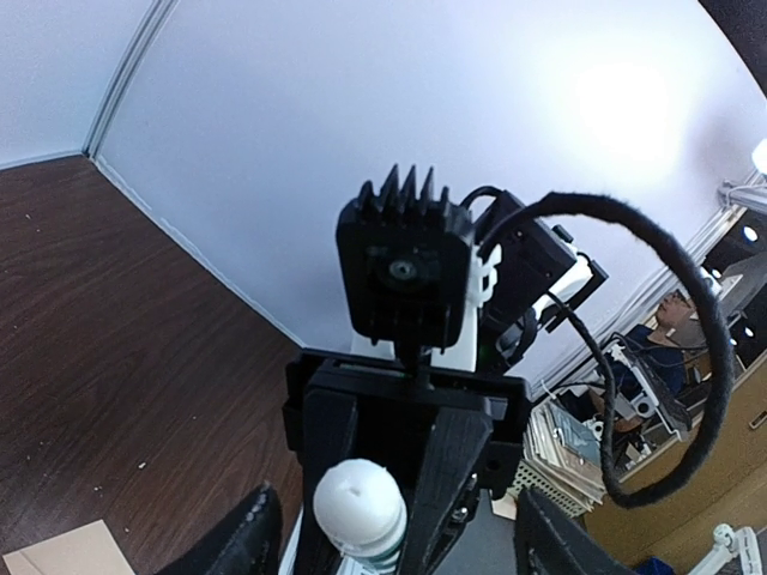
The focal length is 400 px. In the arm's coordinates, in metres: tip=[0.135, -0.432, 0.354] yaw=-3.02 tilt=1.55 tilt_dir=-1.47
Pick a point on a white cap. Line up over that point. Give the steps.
White cap: at (361, 512)
Going straight down, the gripper lands at: (390, 514)
Gap right in the image ≈ -0.013 m
Gap up in the image ≈ -0.008 m
Image right, in the arm's axes = (cos(yaw), sin(yaw)) = (cos(-3.02), sin(-3.02)) = (-0.993, -0.121)
Image up, in the arm's axes = (-sin(yaw), cos(yaw)) = (0.121, -0.993)
Move = gap right × image right + gap up × image up = -0.013 × (-0.993, -0.121) + (-0.008) × (0.121, -0.993) = (0.012, 0.010) m
Target = tip + move = (0.135, -0.432) + (0.012, 0.010) = (0.147, -0.422) m
Length of the move = √(0.012² + 0.010²) = 0.016 m
Lined up to begin with (within 0.02 m)? 0.016 < 0.02, so yes
